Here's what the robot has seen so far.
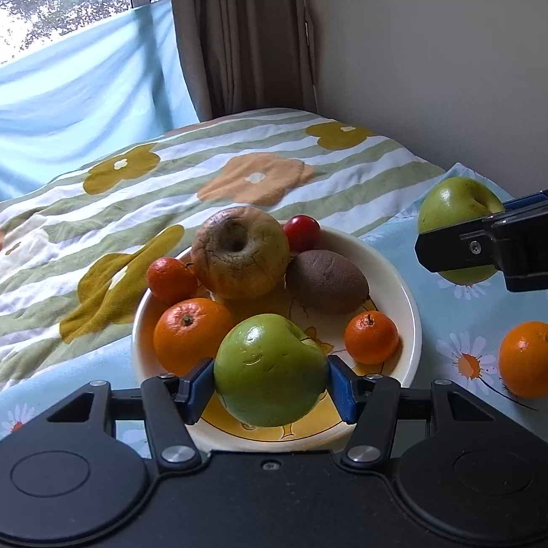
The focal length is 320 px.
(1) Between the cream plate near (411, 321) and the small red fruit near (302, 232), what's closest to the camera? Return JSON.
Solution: {"answer": "cream plate"}
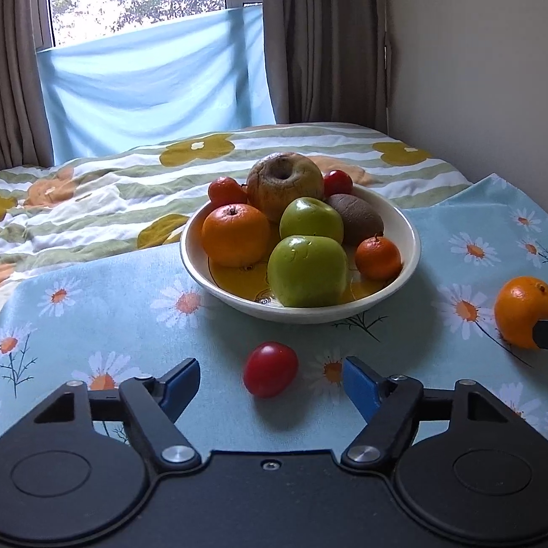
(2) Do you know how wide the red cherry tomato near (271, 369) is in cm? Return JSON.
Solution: {"answer_cm": 3.5}
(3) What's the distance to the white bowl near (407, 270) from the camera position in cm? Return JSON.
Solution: {"answer_cm": 20.7}
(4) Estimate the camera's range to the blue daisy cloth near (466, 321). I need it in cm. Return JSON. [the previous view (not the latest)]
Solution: {"answer_cm": 22.7}
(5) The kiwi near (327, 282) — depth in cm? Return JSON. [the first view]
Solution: {"answer_cm": 21.6}
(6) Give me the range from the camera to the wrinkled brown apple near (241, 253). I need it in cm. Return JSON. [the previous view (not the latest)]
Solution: {"answer_cm": 21.2}
